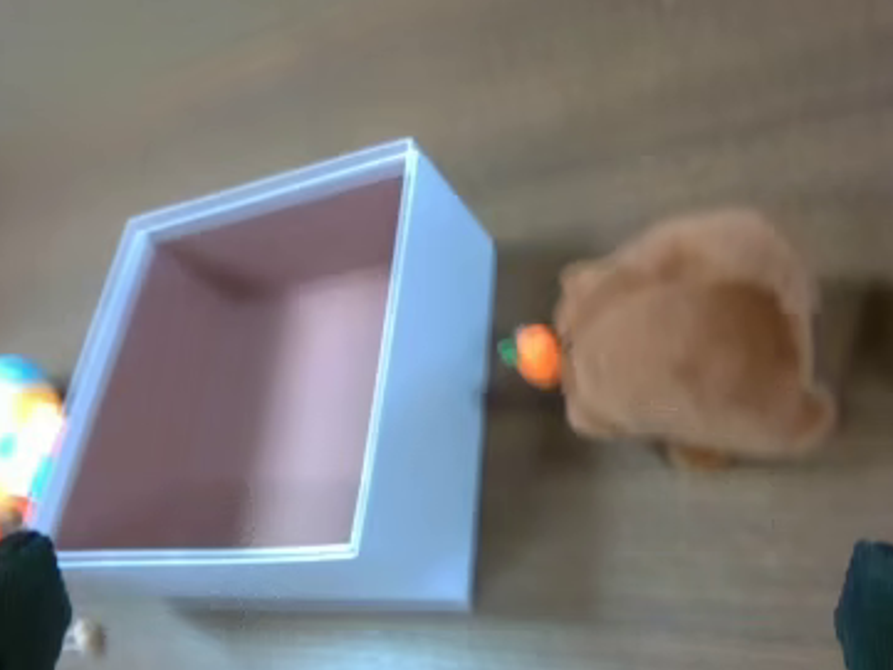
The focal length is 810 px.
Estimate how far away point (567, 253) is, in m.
0.42
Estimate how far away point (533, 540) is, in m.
0.35
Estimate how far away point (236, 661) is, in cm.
38.8
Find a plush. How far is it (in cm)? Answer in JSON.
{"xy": [686, 312], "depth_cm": 27.4}
